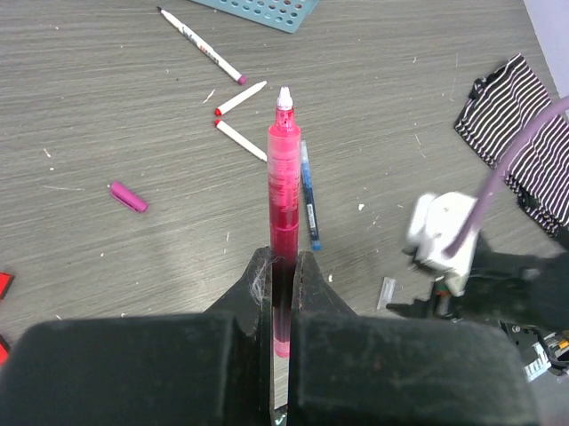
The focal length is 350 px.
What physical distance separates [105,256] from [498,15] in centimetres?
77.8

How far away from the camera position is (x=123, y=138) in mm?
381

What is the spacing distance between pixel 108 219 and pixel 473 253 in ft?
1.148

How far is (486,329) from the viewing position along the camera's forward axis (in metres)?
0.035

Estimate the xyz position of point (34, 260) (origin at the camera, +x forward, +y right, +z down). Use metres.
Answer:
(0.333, -0.243, 0.044)

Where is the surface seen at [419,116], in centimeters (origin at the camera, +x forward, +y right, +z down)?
(53.5, 20.7, -15.2)

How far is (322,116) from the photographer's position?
1.557 feet

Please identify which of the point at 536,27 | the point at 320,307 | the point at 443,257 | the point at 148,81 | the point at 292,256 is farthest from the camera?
the point at 536,27

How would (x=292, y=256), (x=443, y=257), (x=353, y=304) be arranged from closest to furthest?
(x=292, y=256)
(x=443, y=257)
(x=353, y=304)

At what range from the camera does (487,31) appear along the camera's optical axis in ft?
2.066

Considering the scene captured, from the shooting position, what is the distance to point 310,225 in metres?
0.433

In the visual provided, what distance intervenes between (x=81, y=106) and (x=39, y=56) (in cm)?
6.7

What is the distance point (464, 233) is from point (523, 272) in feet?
0.220

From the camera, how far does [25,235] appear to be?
334mm

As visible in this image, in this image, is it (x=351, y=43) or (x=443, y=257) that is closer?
(x=443, y=257)

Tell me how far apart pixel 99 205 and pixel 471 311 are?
0.366 meters

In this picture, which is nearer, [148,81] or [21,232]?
[21,232]

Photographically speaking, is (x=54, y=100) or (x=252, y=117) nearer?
(x=54, y=100)

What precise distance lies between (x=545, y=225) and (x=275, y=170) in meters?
0.649

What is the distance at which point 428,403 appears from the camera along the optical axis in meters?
0.030

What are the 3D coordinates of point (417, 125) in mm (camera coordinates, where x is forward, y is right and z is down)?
(530, 203, -137)

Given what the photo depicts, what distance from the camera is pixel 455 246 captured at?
0.235 metres

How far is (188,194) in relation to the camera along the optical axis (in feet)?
1.294
